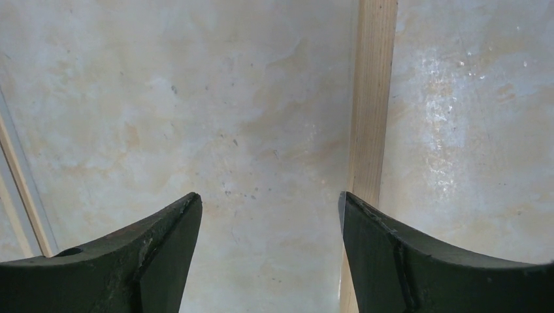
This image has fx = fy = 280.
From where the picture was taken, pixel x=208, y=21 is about 6.8in away.
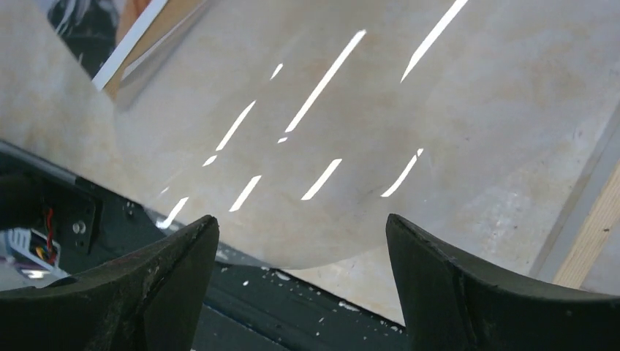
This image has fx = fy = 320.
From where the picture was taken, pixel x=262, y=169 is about 11.3in away.
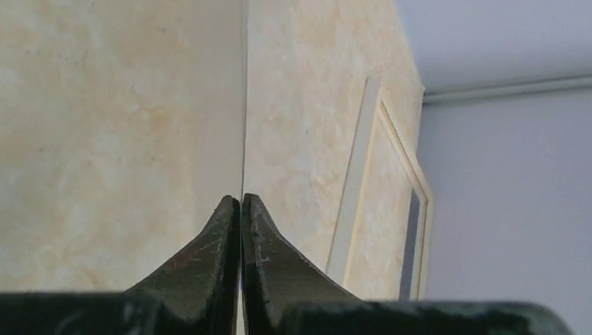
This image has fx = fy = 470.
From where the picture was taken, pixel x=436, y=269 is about 32.2in away.
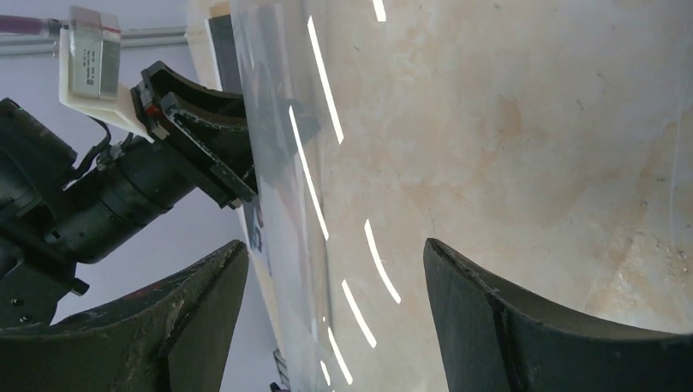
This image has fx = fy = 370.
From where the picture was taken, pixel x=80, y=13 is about 7.8in away.
